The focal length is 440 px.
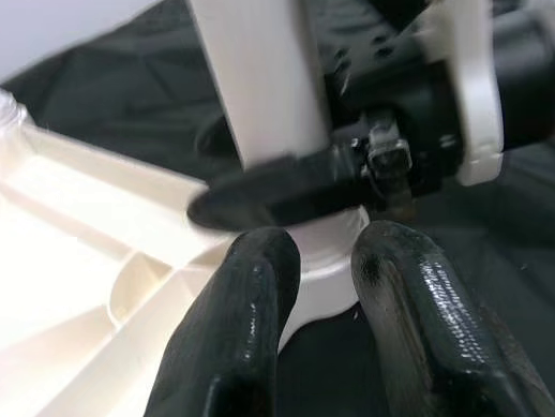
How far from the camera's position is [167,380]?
60 mm

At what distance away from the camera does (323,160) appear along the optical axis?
0.153 metres

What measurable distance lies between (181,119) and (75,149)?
0.287 feet

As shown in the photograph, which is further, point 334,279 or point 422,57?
point 334,279

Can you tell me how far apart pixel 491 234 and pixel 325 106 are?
0.118 metres

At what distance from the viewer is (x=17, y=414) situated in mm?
190

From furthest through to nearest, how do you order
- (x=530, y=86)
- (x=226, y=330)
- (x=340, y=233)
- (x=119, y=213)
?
(x=119, y=213), (x=340, y=233), (x=530, y=86), (x=226, y=330)

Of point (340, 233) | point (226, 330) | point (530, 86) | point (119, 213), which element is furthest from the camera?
point (119, 213)

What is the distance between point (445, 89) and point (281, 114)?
0.057m

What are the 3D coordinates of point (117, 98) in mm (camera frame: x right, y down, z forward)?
(-151, -104, 419)

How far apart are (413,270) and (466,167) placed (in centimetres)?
9.7

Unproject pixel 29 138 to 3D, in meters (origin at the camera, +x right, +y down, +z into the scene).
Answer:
(-0.195, -0.055, 0.350)

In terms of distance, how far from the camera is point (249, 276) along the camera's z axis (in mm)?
72

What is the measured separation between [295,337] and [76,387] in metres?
0.092

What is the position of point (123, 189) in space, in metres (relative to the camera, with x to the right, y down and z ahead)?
(-0.099, -0.012, 0.284)

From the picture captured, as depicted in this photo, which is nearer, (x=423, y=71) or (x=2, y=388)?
(x=423, y=71)

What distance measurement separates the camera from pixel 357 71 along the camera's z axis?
0.496ft

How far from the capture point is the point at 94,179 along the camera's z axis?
0.989 ft

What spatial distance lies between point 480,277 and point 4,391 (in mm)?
223

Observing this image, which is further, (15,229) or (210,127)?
(15,229)

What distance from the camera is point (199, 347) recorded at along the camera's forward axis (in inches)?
2.39

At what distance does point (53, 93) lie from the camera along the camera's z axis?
1.486 ft

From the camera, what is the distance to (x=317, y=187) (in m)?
0.152
